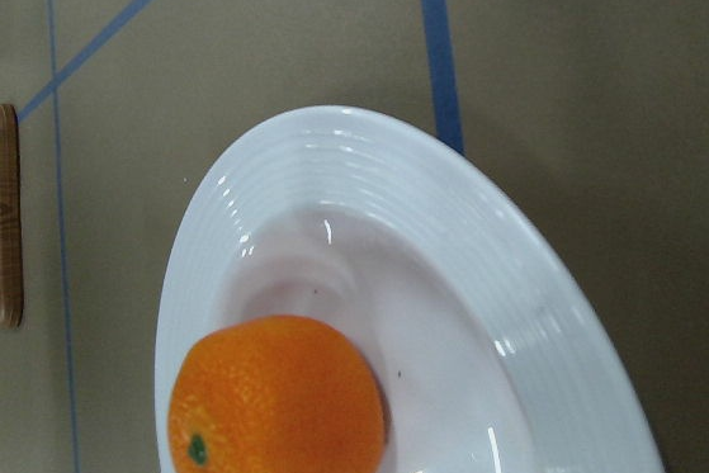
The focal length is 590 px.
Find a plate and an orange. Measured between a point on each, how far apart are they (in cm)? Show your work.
Plate: at (336, 216), depth ≈ 18.1 cm
Orange: at (277, 406), depth ≈ 16.2 cm
Gap in the image plane ≈ 5.4 cm
Depth gap = 18.1 − 16.2 = 1.9 cm
Total distance = √(gap in the image plane² + depth gap²) = √(5.4² + 1.9²) = 5.7 cm
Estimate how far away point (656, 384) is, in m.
0.14
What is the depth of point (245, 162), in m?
0.20
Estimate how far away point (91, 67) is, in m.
0.41
